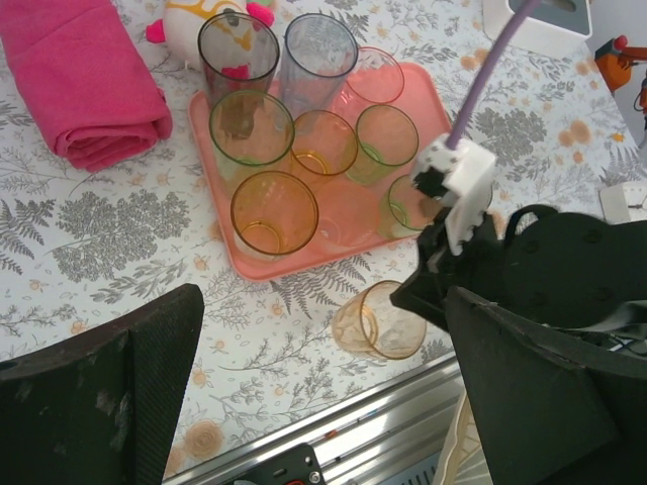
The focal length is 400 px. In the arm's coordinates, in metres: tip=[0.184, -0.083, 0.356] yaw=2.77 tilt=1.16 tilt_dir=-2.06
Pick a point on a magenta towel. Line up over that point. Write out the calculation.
Magenta towel: pixel (93, 98)
Spot straight below the gripper: (250, 334)
Offset right in the image ~ -0.186 m
Offset up in the image ~ 0.239 m
Image right, in the arm's axes = (cos(yaw), sin(yaw)) = (cos(2.77), sin(2.77)) = (-0.932, 0.363)
Image up, in the arm's axes = (-sin(yaw), cos(yaw)) = (-0.363, -0.932)
Move = offset right * image right + offset up * image up = -0.186 * (-0.932, 0.363) + 0.239 * (-0.363, -0.932) = (0.087, -0.290) m
New position = tip + move = (0.184, -0.083) + (0.087, -0.290) = (0.271, -0.373) m
Distance to move = sqrt(0.087**2 + (-0.290)**2) = 0.303 m
Lined up before the move (within 0.02 m)? 0.303 >= 0.02, so no
